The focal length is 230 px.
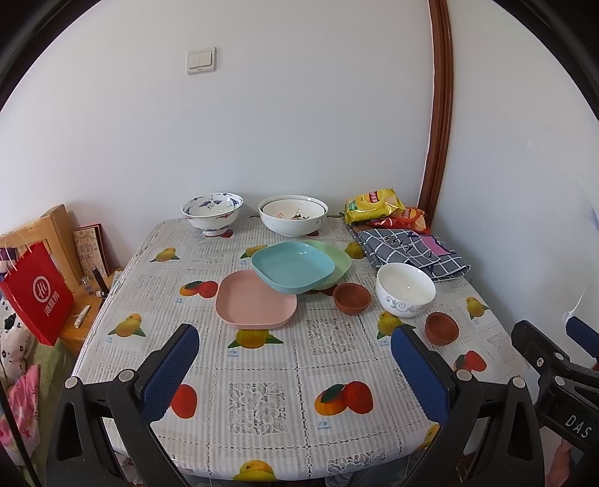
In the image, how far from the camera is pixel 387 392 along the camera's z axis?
0.28 m

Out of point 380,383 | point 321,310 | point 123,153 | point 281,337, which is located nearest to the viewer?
point 380,383

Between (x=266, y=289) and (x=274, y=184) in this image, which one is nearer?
(x=266, y=289)

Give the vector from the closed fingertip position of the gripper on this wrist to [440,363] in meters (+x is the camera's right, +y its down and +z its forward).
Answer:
(0.058, 0.006, -0.058)

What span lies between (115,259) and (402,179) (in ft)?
3.91

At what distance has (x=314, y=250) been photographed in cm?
47.8

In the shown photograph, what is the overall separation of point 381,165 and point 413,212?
8.16 inches

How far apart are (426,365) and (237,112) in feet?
2.38

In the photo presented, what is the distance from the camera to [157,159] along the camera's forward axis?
0.60 m

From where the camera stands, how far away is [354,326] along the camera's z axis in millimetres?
386

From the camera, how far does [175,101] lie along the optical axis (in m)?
0.51

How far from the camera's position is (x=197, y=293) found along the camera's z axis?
43.2 centimetres

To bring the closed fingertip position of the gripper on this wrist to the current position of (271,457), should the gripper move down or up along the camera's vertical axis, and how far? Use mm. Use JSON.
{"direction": "down", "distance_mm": 203}

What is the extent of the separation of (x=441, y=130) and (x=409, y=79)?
0.22 metres

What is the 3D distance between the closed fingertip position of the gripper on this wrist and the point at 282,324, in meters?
0.25

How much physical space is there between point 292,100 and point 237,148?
8.96 inches

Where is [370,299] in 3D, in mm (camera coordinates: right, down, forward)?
(135, 71, 399)

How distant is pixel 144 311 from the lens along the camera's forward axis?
374 mm

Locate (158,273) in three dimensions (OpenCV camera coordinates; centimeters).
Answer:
(-32.4, 3.0, 47.3)

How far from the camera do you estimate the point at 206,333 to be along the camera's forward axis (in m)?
0.35

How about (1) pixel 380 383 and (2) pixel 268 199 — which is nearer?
(1) pixel 380 383

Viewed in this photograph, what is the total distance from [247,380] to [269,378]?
0.03m

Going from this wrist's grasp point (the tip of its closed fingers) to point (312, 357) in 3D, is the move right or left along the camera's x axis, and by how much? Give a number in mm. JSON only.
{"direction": "right", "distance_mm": 26}

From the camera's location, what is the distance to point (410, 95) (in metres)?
0.57

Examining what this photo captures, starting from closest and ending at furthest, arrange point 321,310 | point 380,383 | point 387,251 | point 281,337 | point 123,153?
point 380,383, point 281,337, point 321,310, point 387,251, point 123,153

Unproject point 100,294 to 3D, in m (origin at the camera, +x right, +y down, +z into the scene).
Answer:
(-0.697, 0.121, 0.593)

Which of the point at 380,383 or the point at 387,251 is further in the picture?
the point at 387,251
